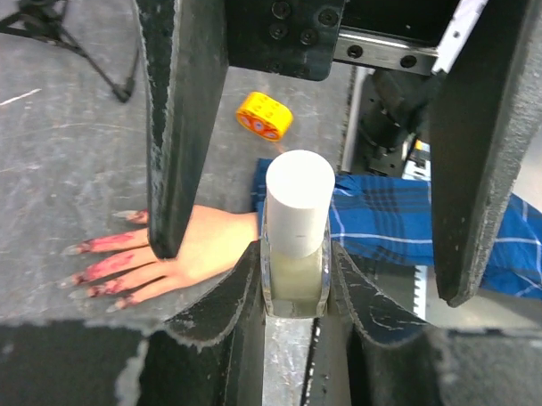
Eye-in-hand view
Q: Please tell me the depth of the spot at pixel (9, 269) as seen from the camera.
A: 38.8 cm
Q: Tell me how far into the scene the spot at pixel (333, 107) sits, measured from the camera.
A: 54.2 cm
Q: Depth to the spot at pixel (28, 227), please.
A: 40.6 cm
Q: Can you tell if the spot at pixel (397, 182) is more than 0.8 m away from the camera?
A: no
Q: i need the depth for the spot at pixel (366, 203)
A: 44.2 cm
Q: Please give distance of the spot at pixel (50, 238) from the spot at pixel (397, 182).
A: 38.2 cm
